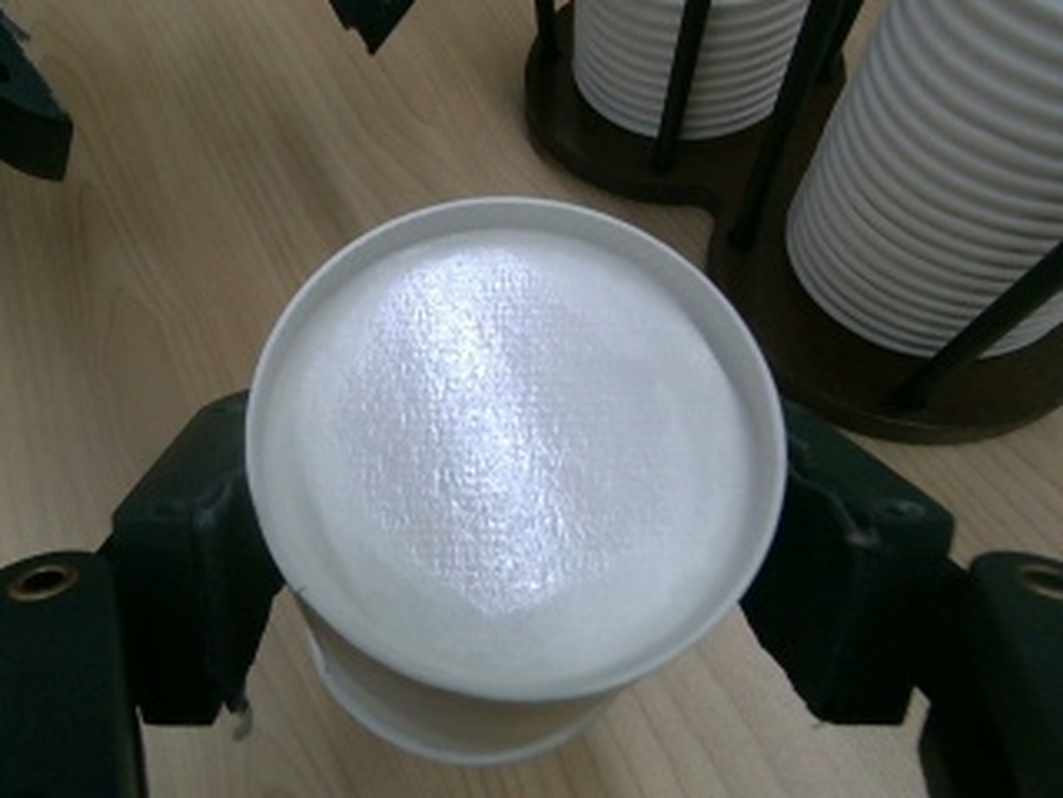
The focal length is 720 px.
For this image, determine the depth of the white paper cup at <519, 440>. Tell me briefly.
Close to 3.1 in.
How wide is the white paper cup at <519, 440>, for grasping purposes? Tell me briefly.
Best guess: 2.2 in.
